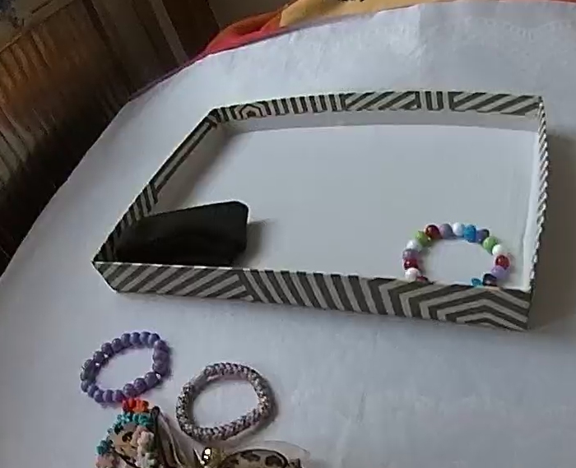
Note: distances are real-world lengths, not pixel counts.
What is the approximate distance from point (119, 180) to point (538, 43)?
0.464m

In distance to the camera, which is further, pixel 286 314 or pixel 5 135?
pixel 5 135

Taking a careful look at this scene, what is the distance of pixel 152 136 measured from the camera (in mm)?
599

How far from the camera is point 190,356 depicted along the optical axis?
1.073 ft

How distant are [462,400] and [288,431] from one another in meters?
0.098

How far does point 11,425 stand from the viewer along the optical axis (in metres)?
0.340

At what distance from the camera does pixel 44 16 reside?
2.138 feet

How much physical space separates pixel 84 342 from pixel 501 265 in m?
0.315

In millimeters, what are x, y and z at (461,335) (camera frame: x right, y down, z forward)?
(99, 56, 273)

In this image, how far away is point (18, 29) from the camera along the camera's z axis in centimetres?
61.3

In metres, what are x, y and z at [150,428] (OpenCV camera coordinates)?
(-0.082, 0.108, 0.268)

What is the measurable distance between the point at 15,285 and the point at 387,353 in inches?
16.04

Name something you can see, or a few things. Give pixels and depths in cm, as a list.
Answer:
- striped tray (315, 292): 30.8 cm

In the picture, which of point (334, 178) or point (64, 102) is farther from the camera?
point (64, 102)

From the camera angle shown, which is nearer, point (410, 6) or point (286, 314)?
point (286, 314)

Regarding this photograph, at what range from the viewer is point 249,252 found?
38.4 centimetres

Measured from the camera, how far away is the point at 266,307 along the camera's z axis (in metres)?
0.336

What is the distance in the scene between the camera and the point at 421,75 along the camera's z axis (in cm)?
46.9
